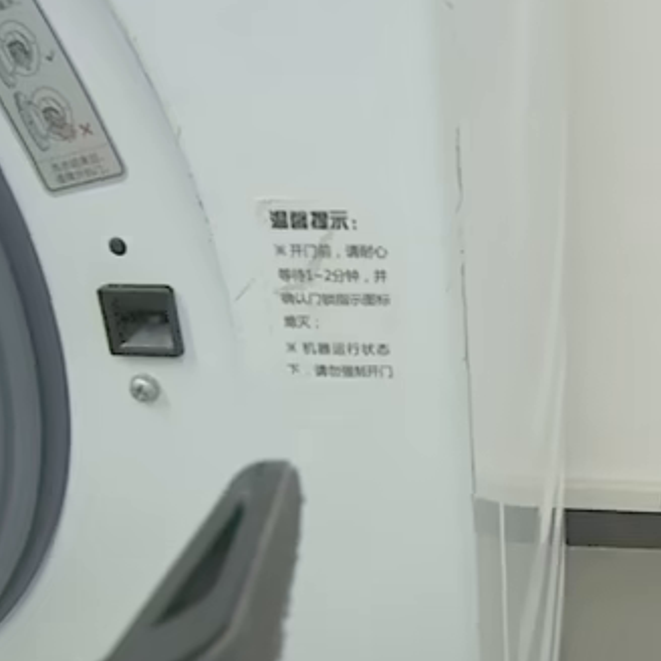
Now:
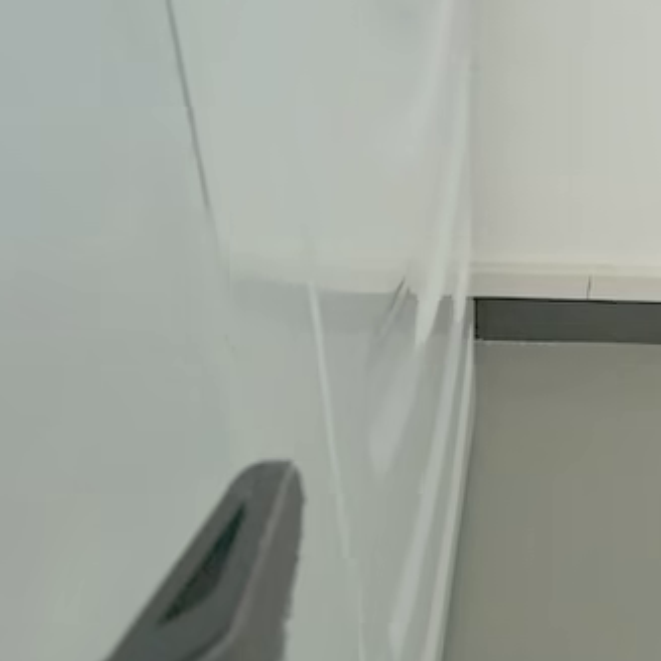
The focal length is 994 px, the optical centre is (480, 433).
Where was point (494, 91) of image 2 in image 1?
[582, 343]
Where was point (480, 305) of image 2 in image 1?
[570, 515]
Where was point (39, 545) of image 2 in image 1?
out of view
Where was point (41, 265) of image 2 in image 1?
[377, 564]
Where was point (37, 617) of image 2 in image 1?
out of view
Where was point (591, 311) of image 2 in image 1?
out of view
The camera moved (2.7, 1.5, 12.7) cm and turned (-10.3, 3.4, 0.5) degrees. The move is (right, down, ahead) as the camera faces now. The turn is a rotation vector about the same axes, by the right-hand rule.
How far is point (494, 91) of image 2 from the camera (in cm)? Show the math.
Match in image 1: (582, 343)
Lens distortion: small
Without the rotation = (582, 343) rotated by (10.3, -3.4, -0.5) degrees = (523, 158)
Disparity in y = 158 - 91 = 67 px
Pixels from centre = 158 - 433 = -275 px
Depth = (focal length * move down - pixels from centre * move ahead) / disparity = (994 * 1.5 - (-275) * 12.7) / 67 = (1491 - (-3492.5)) / 67 = 4983.5 / 67 = 74.4 cm
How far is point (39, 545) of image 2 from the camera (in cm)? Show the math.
Match in image 1: out of view, so can't triangulate
Depth by eye ≈ 21.5 cm
